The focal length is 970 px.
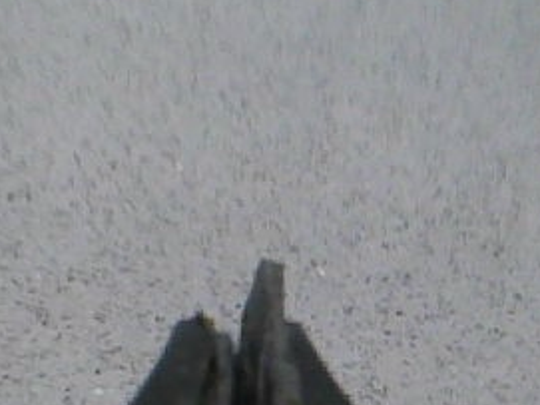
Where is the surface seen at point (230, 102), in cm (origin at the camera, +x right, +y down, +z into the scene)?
(-1.8, -4.5, 44.3)

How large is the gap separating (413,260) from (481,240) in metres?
0.032

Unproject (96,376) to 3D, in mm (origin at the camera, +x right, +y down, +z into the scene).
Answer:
(-58, 58, 329)

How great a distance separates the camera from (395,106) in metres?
0.453

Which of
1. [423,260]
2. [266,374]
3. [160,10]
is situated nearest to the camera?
[266,374]

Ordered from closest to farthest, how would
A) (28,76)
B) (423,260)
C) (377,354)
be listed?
(377,354)
(423,260)
(28,76)

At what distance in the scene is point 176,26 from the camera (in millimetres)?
481

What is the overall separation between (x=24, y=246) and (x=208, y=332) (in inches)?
10.44

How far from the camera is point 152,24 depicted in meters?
0.481

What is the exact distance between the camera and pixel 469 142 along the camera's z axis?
17.30 inches

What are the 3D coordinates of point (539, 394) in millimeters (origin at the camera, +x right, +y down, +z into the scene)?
(93, 66, 343)

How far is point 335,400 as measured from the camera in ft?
0.324

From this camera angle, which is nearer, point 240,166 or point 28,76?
point 240,166

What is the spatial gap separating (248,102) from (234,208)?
0.070 metres

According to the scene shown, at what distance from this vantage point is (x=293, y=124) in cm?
43.6

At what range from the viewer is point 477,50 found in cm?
49.4

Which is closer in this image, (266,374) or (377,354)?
(266,374)

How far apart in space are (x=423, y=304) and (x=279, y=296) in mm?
255

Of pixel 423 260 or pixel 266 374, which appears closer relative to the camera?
pixel 266 374

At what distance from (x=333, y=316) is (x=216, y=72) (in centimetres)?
15.1

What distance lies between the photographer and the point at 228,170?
1.344 ft

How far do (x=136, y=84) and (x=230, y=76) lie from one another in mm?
44

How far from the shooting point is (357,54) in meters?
0.480
